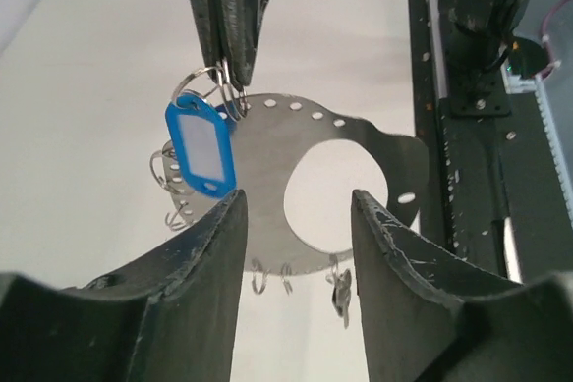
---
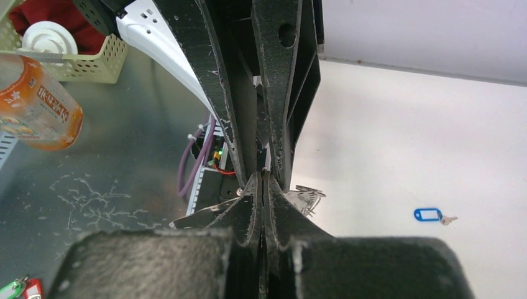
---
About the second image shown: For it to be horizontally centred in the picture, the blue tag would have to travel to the left.
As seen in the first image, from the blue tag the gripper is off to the right.
